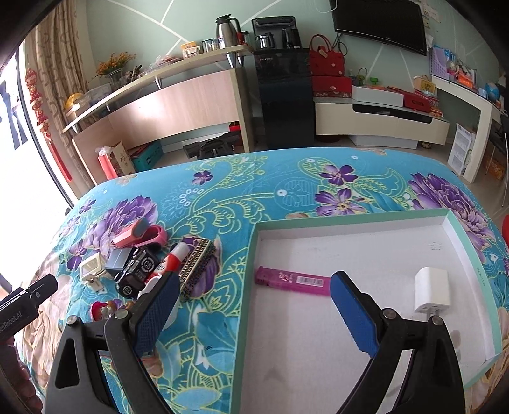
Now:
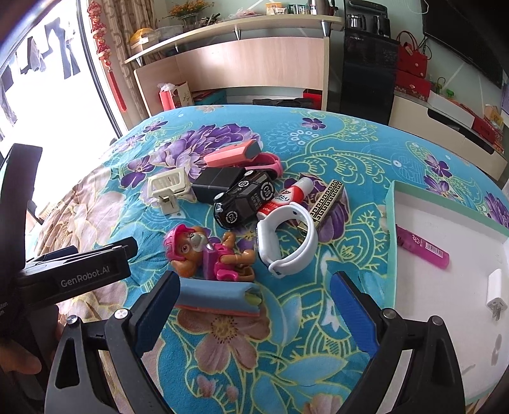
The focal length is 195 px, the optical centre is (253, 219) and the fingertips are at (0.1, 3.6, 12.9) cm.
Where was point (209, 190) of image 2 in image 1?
[114, 270]
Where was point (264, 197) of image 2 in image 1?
[146, 270]
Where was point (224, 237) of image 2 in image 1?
[126, 305]
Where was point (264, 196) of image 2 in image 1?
[146, 269]
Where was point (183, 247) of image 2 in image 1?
[100, 317]
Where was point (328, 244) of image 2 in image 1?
[200, 298]
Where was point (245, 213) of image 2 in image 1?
[136, 285]
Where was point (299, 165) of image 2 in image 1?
[182, 228]
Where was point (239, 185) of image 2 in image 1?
[128, 264]
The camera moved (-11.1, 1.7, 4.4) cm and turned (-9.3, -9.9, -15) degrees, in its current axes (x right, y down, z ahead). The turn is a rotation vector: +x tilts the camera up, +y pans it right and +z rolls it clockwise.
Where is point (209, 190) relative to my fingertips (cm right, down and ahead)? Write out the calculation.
Match in image 1: (114, 270)
Lens distortion: too large to triangulate
Depth: about 19.9 cm
Right of the camera: about -4.7 cm
Down from the camera: about -2.9 cm
Offset = (right, down, depth) - fingertips = (-4.7, -2.9, 19.9) - (0.1, 3.6, 12.9) = (-4.8, -6.5, 7.0) cm
Between the fingers? no
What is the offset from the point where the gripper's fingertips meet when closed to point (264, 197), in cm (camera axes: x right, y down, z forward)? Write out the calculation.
Match in image 1: (146, 270)
Lens distortion: too large to triangulate
Depth: about 18.8 cm
Right of the camera = (x - centre x) * depth / focal length = (264 - 253) * 18.8 / 195 = 1.1 cm
Down from the camera = (y - centre y) * depth / focal length = (197 - 219) * 18.8 / 195 = -2.1 cm
Offset = (right, down, depth) - fingertips = (1.1, -2.1, 18.8) - (0.1, 3.6, 12.9) = (1.0, -5.7, 5.9) cm
Between the fingers? no
